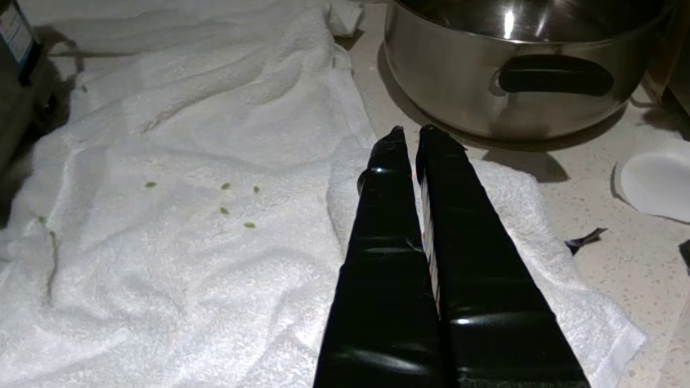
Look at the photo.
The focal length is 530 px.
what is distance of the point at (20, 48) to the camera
About 42.6 cm.

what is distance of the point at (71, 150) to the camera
About 45.0 cm.

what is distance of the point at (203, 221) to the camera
About 39.5 cm.

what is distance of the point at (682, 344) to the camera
About 30.6 cm.

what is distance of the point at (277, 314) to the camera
About 34.0 cm.

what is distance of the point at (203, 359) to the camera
About 32.7 cm.

